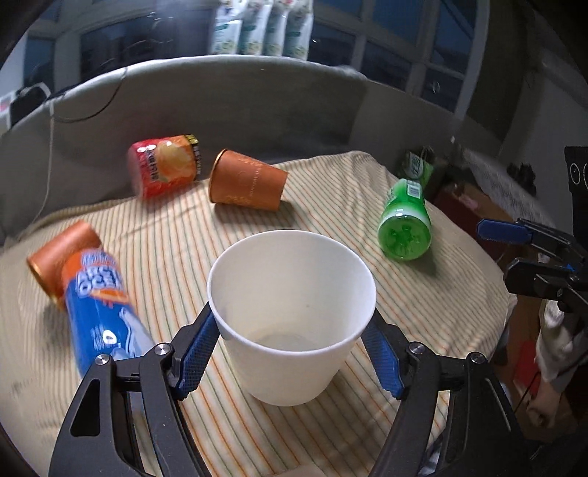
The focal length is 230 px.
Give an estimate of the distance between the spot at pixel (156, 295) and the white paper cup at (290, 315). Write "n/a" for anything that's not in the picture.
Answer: 13 centimetres
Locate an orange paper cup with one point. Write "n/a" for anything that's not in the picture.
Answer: (246, 181)
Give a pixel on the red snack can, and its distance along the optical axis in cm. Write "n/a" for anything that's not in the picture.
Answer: (163, 170), 25 centimetres
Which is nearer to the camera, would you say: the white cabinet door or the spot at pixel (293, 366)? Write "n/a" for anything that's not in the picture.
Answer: n/a
